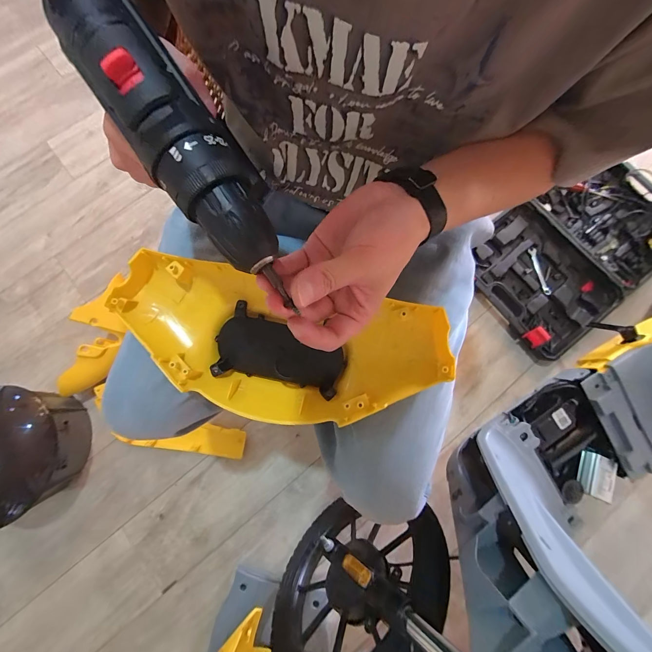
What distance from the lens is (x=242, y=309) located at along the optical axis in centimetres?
33.8

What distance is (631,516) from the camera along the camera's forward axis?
74.3cm

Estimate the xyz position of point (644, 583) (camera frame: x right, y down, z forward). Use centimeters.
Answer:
(78.3, 63.1, 71.2)

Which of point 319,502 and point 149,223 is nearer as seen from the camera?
point 319,502

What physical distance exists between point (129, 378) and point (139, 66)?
0.298 meters

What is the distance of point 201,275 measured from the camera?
343 mm

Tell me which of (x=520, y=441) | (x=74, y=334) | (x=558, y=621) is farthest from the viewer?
(x=74, y=334)

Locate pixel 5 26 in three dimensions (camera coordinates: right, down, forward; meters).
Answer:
(-1.327, -1.240, 1.201)

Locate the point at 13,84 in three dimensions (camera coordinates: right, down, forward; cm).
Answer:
(-116.9, -90.4, 108.4)

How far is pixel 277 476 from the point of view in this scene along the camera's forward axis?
2.552 ft

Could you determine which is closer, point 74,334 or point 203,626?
point 203,626

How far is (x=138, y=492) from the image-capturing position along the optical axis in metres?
0.770

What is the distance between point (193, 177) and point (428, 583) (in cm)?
61.2

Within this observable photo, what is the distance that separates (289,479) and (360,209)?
76.6 centimetres

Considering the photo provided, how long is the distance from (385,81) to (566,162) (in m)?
0.175

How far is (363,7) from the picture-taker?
18.2 centimetres

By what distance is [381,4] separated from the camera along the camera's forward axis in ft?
0.584

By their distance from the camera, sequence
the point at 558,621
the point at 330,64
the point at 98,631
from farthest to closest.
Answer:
the point at 98,631 > the point at 558,621 > the point at 330,64

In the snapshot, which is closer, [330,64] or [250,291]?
[330,64]

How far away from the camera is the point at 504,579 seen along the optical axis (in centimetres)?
34.1

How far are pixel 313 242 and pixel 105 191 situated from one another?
1103 mm

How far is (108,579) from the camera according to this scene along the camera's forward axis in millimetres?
721

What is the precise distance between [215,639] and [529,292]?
3.967 feet
